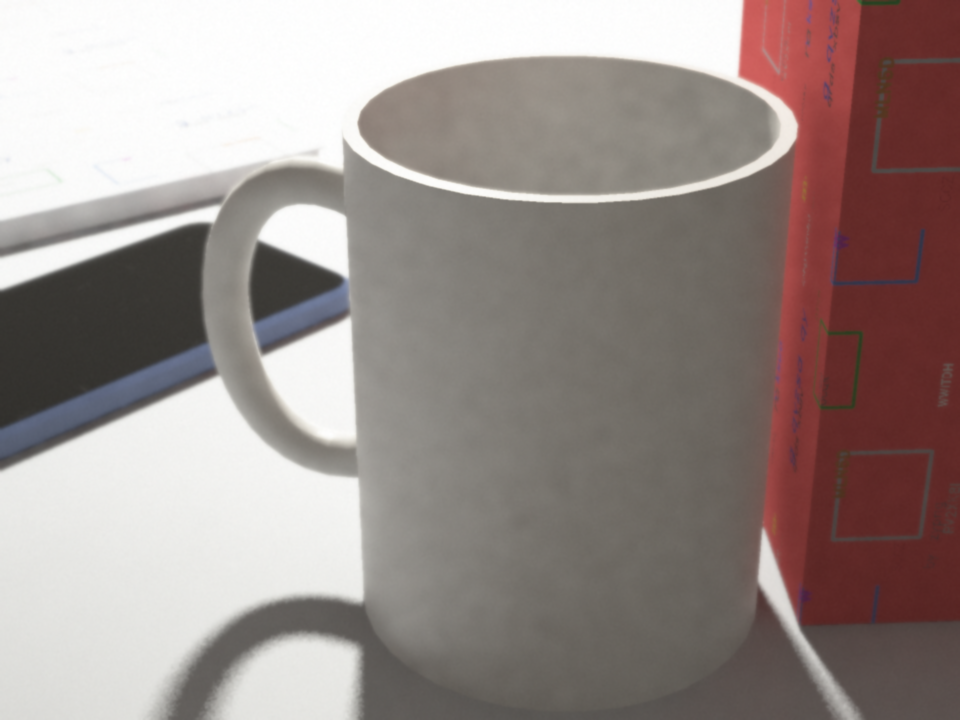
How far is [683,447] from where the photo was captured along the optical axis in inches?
11.86

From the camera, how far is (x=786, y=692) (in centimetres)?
32.8

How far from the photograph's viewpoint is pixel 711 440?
0.305 m

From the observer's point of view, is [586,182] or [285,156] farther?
[285,156]

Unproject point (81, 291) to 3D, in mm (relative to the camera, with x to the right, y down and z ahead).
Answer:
(-116, -20, 479)

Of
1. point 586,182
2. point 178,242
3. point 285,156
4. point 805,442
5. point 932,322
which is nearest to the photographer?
point 932,322

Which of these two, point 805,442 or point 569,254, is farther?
point 805,442

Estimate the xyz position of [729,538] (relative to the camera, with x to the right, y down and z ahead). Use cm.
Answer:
(4.9, 3.5, 32.1)

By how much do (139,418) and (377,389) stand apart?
135mm

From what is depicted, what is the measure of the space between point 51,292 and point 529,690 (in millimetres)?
223

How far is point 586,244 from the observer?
0.909 feet

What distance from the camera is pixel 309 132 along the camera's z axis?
2.048 ft

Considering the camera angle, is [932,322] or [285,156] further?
[285,156]

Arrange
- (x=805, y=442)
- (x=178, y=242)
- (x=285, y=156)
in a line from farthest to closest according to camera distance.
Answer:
(x=285, y=156) → (x=178, y=242) → (x=805, y=442)

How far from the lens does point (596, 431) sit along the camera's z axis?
0.965 ft

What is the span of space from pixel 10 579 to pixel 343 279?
0.507 ft

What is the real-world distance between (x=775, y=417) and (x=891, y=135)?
86mm

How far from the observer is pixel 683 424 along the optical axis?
29.9 centimetres

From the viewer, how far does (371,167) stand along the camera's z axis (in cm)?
29.1

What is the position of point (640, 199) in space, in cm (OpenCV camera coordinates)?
(2.7, -2.7, 27.5)

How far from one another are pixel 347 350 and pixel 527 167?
0.398 feet

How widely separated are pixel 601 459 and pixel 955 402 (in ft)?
0.251

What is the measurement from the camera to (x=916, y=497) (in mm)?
333
